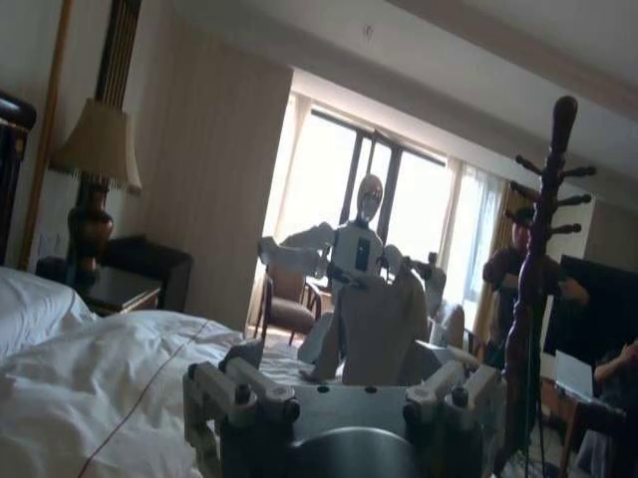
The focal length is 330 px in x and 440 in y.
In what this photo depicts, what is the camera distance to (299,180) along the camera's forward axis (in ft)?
14.855

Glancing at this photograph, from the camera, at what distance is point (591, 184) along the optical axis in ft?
12.887

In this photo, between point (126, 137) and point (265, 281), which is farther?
point (265, 281)

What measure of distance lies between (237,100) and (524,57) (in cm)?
262.6

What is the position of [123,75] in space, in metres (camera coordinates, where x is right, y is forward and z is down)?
(-1.404, 2.241, -0.871)

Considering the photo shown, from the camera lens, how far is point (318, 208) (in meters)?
4.683

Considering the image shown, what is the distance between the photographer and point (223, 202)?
3.317m

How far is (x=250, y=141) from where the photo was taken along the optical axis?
3.399m

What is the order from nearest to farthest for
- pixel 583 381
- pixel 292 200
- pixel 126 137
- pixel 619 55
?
pixel 126 137, pixel 619 55, pixel 583 381, pixel 292 200

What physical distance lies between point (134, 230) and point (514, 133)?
407.3cm

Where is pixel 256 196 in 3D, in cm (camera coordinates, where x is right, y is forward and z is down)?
(-71.3, 340.7, -35.7)

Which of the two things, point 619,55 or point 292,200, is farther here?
point 292,200

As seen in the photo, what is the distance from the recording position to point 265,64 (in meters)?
3.402

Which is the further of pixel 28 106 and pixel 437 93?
pixel 437 93

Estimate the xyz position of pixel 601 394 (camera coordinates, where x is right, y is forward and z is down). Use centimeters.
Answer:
(270.6, 315.8, 112.4)

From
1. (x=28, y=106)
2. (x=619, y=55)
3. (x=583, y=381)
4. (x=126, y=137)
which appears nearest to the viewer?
(x=28, y=106)

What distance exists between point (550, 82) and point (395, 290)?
231.9 cm

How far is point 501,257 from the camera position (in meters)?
2.490

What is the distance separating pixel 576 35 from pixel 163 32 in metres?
3.306

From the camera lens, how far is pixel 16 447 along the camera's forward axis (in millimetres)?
597

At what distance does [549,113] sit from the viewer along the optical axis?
3.160 metres

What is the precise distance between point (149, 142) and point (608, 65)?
3.880 meters

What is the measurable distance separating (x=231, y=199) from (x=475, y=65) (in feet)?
8.154
